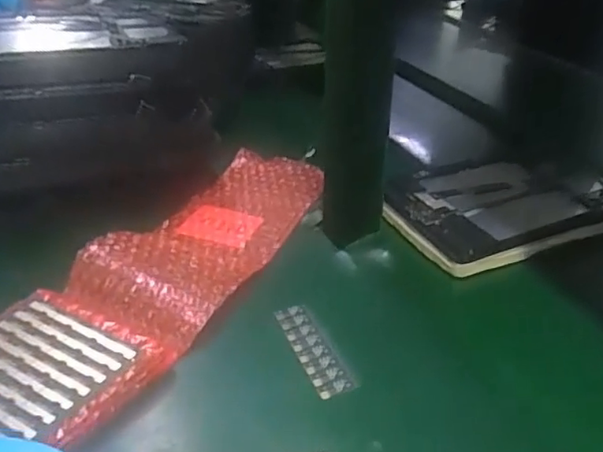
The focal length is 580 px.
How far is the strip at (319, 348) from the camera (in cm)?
42.1
